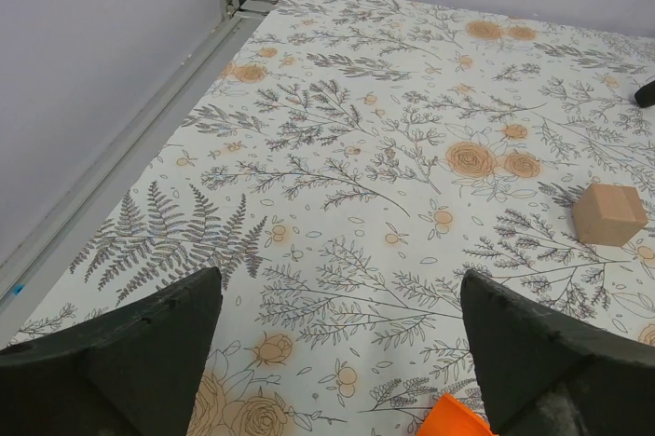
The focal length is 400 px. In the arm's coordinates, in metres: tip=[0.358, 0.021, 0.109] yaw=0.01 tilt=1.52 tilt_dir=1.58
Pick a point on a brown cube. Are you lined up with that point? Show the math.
Brown cube: at (608, 213)
Spot straight below the gripper: (336, 365)
Gap right in the image ≈ 0.173 m
Gap up in the image ≈ 0.085 m
Image right, in the arm's axes = (cos(yaw), sin(yaw)) = (cos(0.01), sin(0.01)) = (1.000, 0.010)
Image up, in the arm's axes = (-sin(yaw), cos(yaw)) = (-0.010, 1.000)
Move = gap right * image right + gap up * image up = 0.173 * (1.000, 0.010) + 0.085 * (-0.010, 1.000) = (0.172, 0.087) m
Target = tip + move = (0.358, 0.021) + (0.172, 0.087) = (0.530, 0.108) m
Length of the move = sqrt(0.172^2 + 0.087^2) = 0.193 m
Lined up (within 0.02 m)? 0.193 >= 0.02, so no
